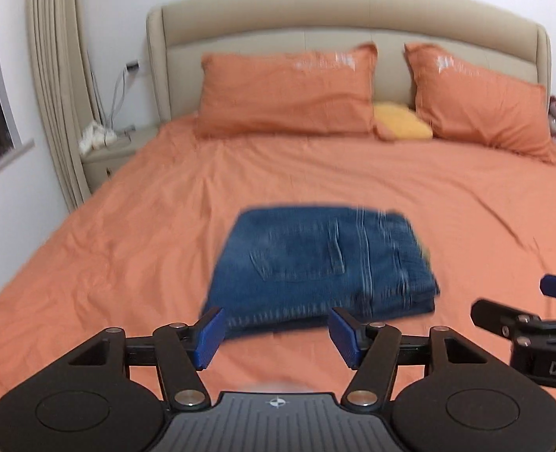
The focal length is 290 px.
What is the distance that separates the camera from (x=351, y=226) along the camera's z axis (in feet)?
1.442

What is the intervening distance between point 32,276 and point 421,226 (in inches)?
32.49

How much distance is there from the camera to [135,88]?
132.1cm

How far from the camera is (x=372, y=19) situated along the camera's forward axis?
961 mm

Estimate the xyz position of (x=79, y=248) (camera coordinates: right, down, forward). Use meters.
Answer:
(-0.435, 0.042, 0.533)

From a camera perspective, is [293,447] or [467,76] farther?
[467,76]

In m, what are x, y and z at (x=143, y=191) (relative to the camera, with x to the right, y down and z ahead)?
(-0.359, -0.097, 0.722)

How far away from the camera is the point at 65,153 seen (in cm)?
113.9

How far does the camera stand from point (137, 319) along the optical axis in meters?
0.382

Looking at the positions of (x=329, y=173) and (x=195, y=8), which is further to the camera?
(x=195, y=8)

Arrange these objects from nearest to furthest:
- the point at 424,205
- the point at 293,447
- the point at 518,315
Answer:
the point at 293,447 < the point at 518,315 < the point at 424,205

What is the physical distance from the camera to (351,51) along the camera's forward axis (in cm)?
98.2

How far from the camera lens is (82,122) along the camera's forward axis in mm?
1254

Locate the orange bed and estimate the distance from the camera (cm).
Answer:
[158,232], 56.4 cm

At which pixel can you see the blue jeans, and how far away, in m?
[323, 267], 0.389 m

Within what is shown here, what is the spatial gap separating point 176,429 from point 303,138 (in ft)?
3.158

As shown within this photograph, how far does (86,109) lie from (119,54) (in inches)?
14.10

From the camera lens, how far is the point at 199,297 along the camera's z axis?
41.4 cm

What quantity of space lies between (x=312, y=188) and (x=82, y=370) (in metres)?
0.637
